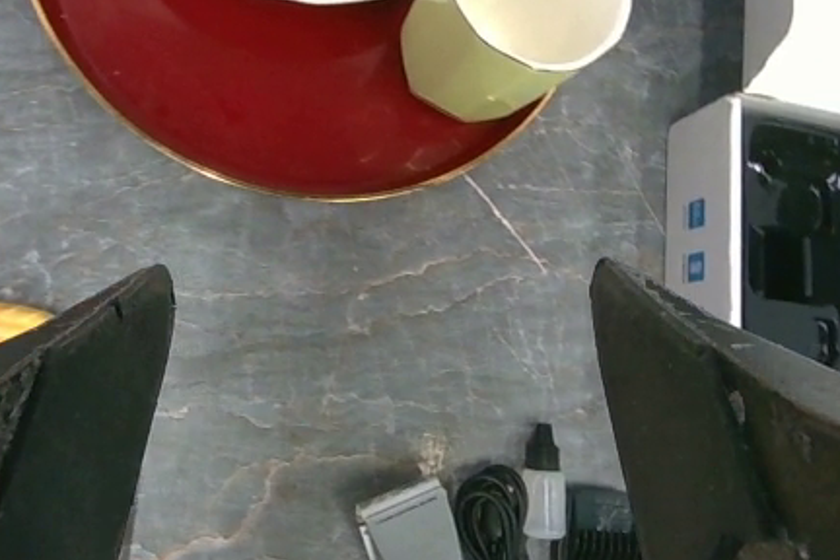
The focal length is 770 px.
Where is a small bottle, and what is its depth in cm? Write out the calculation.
Location: (545, 479)
Opposite edges: (541, 424), (545, 539)
Span in the image = sqrt((545 - 541)^2 + (539 - 424)^2) = 115 px
True span ≈ 5.4 cm
Distance = focal length * true span / span in the image = 770 * 5.4 / 115 = 36.2 cm
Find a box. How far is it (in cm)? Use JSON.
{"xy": [817, 181], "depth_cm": 43.8}
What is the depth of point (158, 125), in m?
0.374
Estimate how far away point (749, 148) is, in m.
0.406
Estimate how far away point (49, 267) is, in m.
0.356
